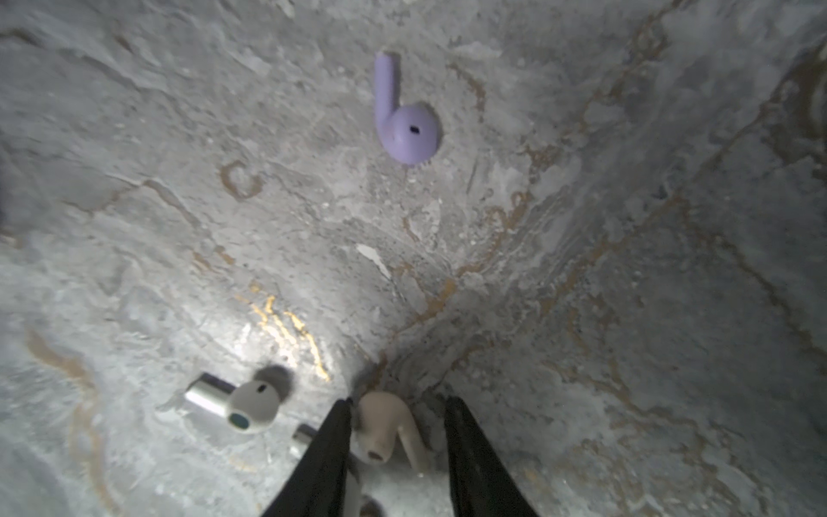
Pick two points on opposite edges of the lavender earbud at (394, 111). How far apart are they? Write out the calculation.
True size ≈ 2.9 cm
Edge pixels: (374, 83), (428, 158)
Size in pixels = √((428 − 374)² + (158 − 83)²) = 92 px
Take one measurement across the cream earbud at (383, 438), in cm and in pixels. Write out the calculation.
True size ≈ 1.9 cm
Edge pixels: (362, 448), (416, 424)
Size in pixels = √((416 − 362)² + (448 − 424)²) = 59 px
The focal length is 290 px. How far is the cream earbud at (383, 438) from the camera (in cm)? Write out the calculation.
Depth = focal length × true size / size in pixels = 290 × 1.9 / 59 = 9.3 cm
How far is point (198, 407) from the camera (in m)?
0.103
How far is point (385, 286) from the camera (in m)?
0.097
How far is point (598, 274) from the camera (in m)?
0.094
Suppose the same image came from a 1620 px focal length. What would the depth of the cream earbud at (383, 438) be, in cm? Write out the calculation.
Depth = focal length × true size / size in pixels = 1620 × 1.9 / 59 = 52.2 cm
